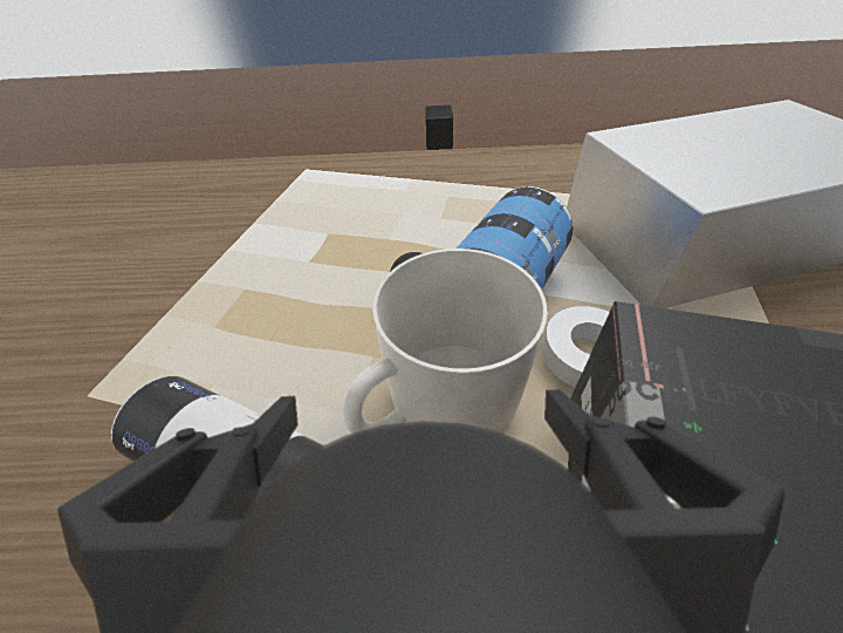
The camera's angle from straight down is 43°.
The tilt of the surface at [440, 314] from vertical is 2°.
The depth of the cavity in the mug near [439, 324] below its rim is 3.5 inches.
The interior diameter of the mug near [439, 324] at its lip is 3.5 inches.
